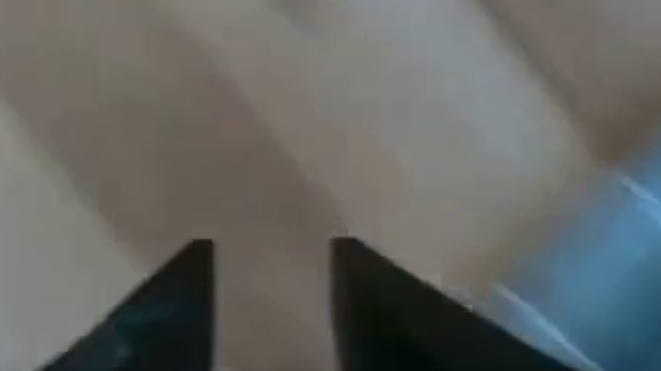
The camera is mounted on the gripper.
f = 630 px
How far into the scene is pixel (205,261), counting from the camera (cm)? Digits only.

8.8

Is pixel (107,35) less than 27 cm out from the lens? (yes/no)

Yes.

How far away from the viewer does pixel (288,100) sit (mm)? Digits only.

143

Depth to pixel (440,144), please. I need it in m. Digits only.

0.149

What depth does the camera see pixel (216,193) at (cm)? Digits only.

14.5

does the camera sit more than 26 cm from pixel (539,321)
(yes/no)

No.

